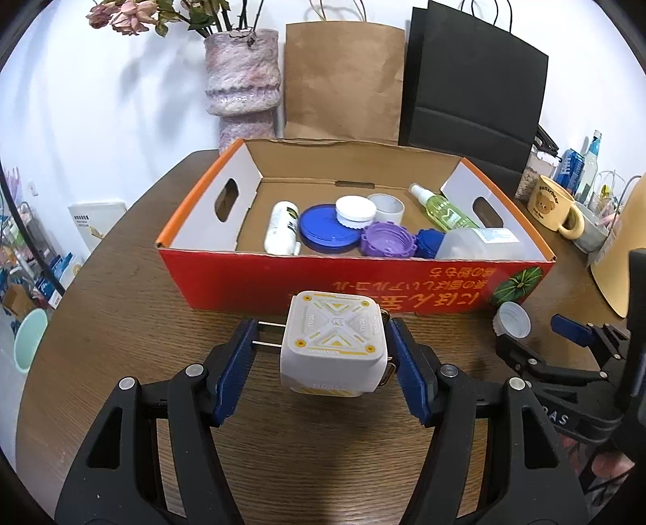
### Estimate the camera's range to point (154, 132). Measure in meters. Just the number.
0.447

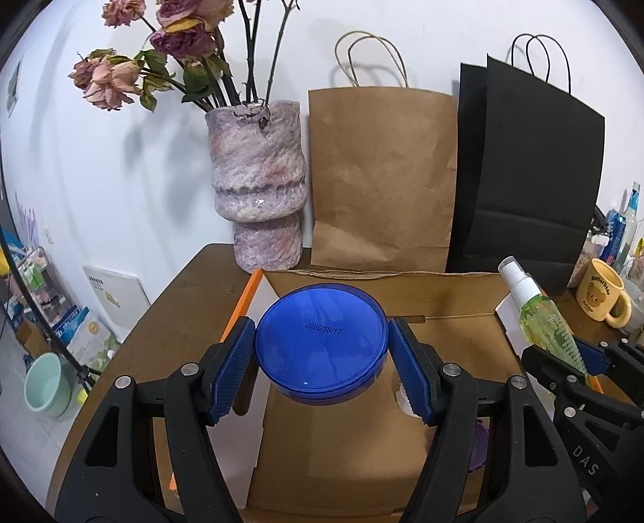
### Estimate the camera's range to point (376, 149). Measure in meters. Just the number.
0.288

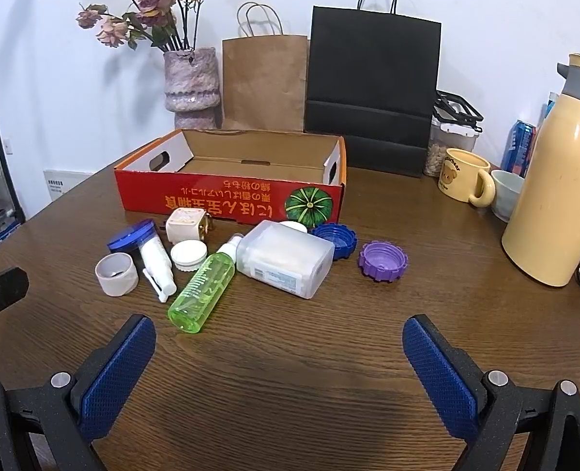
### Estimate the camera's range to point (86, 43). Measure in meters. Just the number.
0.630

